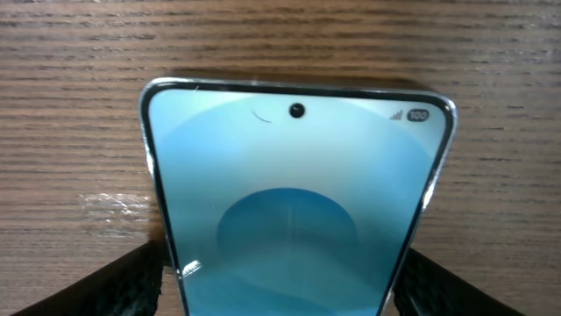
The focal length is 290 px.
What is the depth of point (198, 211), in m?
0.077
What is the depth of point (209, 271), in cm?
8.8
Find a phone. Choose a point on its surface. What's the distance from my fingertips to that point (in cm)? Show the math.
Where the fingertips would meet: pixel (278, 259), depth ~ 9.5 cm
Phone: pixel (294, 166), depth ~ 7.0 cm
Forward = object depth - fingertip depth = 7.0 - 9.5 = -2.5 cm
Right of the fingertips ~ 0.4 cm
Down from the fingertips ~ -3.2 cm
Straight-line distance = sqrt(forward**2 + right**2 + down**2) = sqrt((-2.5)**2 + 0.4**2 + (-3.2)**2) = 4.1 cm
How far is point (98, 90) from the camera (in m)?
0.070
